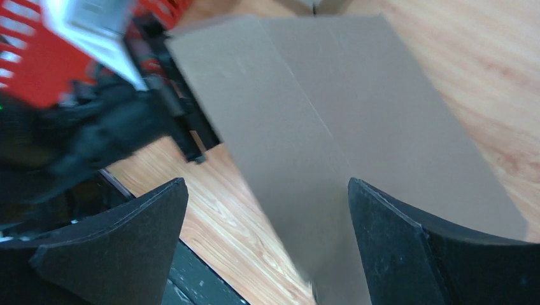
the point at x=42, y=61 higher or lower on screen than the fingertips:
higher
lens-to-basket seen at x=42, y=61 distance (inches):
11.4
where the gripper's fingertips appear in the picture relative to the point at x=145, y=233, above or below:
above
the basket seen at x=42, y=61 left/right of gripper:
left
